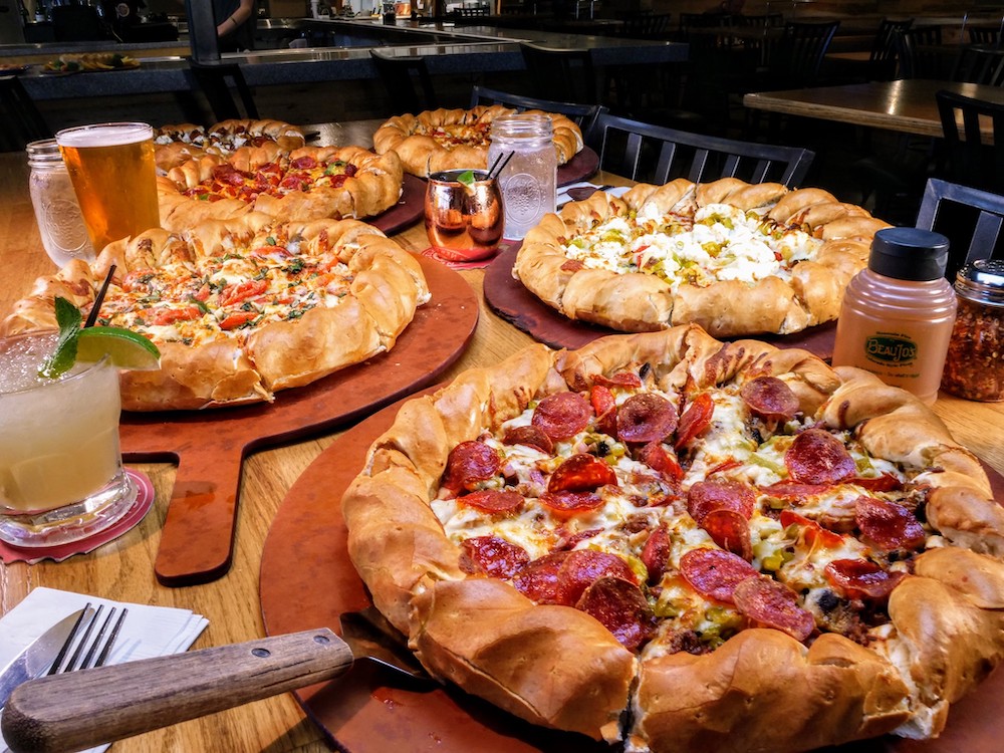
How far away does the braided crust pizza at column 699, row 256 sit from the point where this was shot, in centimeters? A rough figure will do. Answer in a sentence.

Seen from the camera, the braided crust pizza at column 699, row 256 lies at a depth of 108cm.

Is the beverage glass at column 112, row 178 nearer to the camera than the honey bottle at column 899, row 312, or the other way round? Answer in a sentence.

Looking at the honey bottle at column 899, row 312 and the beverage glass at column 112, row 178, the camera sits closer to the honey bottle.

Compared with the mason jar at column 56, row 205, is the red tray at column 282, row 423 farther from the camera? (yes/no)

No

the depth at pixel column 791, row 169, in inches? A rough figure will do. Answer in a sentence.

The estimated depth of pixel column 791, row 169 from the camera is 54in.

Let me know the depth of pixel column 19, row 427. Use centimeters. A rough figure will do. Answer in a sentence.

Relative to the camera, pixel column 19, row 427 sits at a depth of 74cm.

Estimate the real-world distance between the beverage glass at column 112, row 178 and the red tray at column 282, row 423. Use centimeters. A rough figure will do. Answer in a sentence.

Taking depth into account, the beverage glass at column 112, row 178 and the red tray at column 282, row 423 are 40cm apart.

